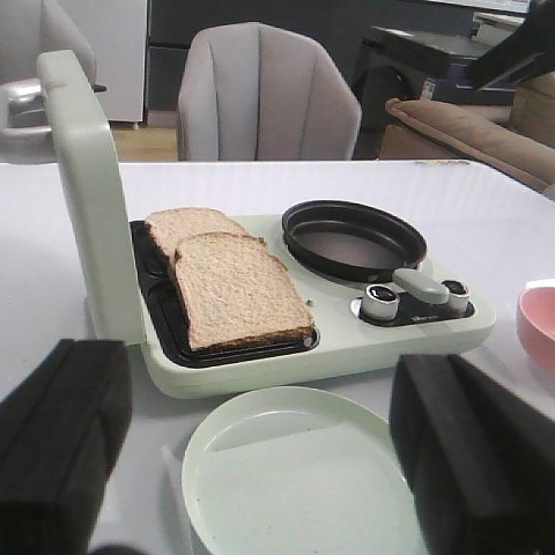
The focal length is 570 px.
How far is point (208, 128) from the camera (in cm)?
139.6
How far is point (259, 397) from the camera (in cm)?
46.9
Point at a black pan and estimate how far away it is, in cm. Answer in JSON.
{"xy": [349, 242], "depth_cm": 66.9}
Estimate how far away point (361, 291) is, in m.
0.565
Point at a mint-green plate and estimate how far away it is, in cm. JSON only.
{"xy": [290, 471], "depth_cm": 42.9}
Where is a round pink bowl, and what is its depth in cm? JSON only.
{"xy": [553, 312], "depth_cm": 62.3}
